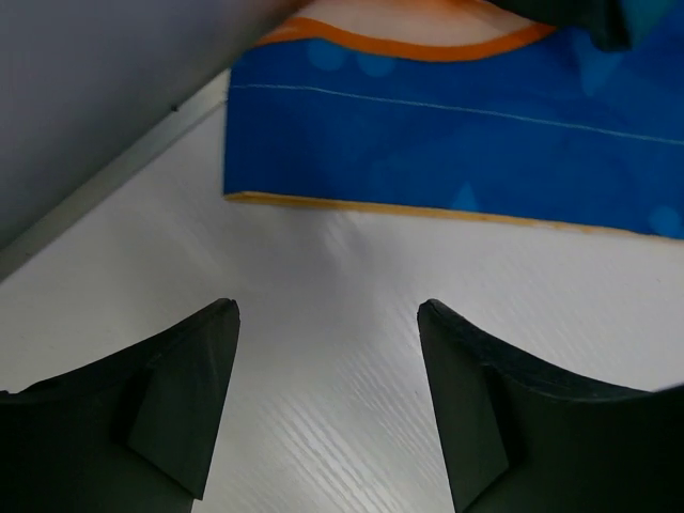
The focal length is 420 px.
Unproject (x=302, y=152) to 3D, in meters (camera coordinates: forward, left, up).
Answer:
(0.171, 0.017, 0.045)

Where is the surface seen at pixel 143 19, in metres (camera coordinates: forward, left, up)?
(0.138, 0.067, 0.081)

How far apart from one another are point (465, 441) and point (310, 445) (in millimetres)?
111

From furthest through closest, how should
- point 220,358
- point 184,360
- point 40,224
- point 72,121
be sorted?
point 40,224
point 72,121
point 220,358
point 184,360

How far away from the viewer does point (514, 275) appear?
0.637 ft

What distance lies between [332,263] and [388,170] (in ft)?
0.15

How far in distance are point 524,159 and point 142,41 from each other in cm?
15.8

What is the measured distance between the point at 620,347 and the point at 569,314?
0.108 feet

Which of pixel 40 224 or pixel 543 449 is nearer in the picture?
pixel 543 449

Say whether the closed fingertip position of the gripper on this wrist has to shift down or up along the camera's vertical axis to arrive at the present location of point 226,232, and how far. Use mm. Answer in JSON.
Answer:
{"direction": "up", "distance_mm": 29}

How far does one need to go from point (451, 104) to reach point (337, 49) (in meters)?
0.05

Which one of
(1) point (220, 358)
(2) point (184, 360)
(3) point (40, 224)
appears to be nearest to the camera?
(2) point (184, 360)

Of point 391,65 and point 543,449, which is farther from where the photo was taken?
point 391,65

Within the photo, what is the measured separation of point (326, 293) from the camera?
0.612ft

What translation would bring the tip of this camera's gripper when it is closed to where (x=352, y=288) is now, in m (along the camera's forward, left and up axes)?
(0.038, -0.009, 0.005)

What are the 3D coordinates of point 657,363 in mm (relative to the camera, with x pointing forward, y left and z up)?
(206, -156, -51)

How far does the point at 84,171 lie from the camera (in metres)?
0.18

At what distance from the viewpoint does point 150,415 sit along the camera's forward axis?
86 millimetres

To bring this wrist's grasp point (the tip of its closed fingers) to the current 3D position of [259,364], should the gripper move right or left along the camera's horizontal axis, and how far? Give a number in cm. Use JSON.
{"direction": "left", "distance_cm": 3.3}

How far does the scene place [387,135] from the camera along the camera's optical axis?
0.18 meters

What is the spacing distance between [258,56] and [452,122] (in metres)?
0.08

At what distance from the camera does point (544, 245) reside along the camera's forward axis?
194 mm

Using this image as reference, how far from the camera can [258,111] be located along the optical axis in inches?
6.61

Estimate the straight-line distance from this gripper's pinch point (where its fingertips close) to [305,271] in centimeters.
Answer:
3.9

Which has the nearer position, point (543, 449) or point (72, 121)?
point (543, 449)

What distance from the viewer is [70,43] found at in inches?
4.94

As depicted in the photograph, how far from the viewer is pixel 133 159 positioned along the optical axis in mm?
176
